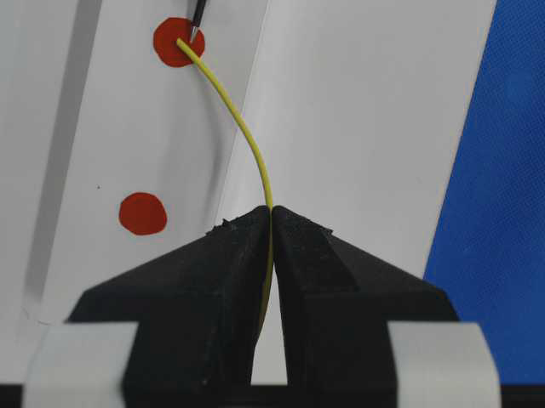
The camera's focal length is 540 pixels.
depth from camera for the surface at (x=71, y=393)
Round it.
0.06 m
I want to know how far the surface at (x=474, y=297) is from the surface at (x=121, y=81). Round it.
0.17 m
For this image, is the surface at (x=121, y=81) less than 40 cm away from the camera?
yes
